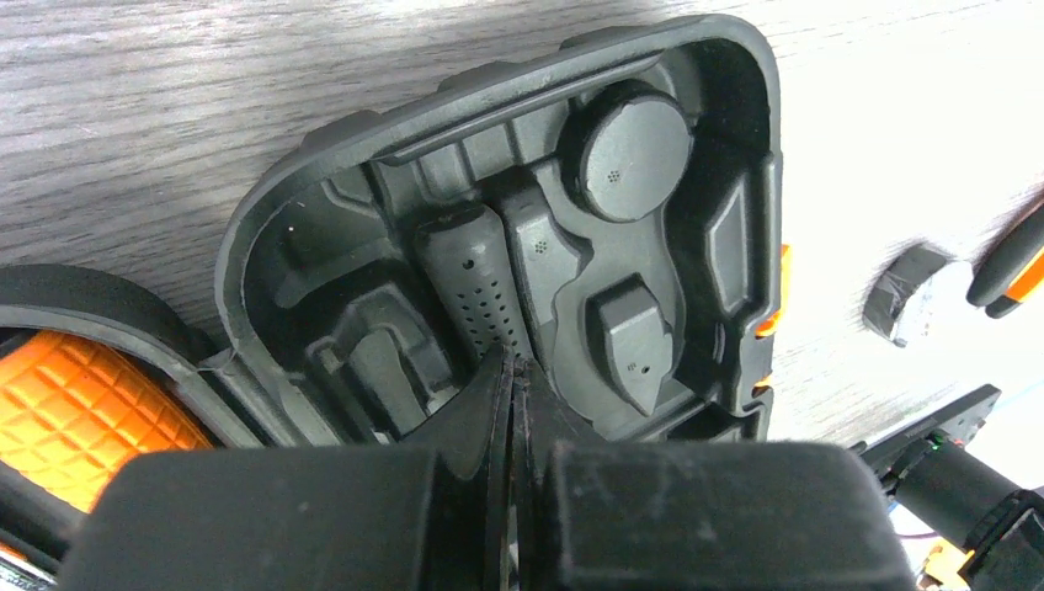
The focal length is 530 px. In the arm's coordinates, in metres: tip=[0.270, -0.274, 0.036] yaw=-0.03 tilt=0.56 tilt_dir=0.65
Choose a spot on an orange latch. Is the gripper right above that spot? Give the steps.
Orange latch: at (768, 323)
Spot straight below the gripper: (475, 316)
Offset right in the picture ≈ 0.098 m
Offset up in the picture ≈ -0.011 m
Picture right, in the arm's axes = (cos(yaw), sin(yaw)) = (cos(-0.03), sin(-0.03)) = (1.000, -0.030)
Picture up, in the arm's axes = (-sin(yaw), cos(yaw)) = (0.030, 1.000)
Move = offset right * picture right + offset up * picture up = 0.098 * (1.000, -0.030) + (-0.011) * (0.030, 1.000) = (0.098, -0.014) m
Target = tip + move = (0.270, -0.274) + (0.098, -0.014) = (0.368, -0.288) m
Length of the move = sqrt(0.098^2 + (-0.014)^2) = 0.099 m
Lined up (within 0.02 m)? 0.099 >= 0.02, so no
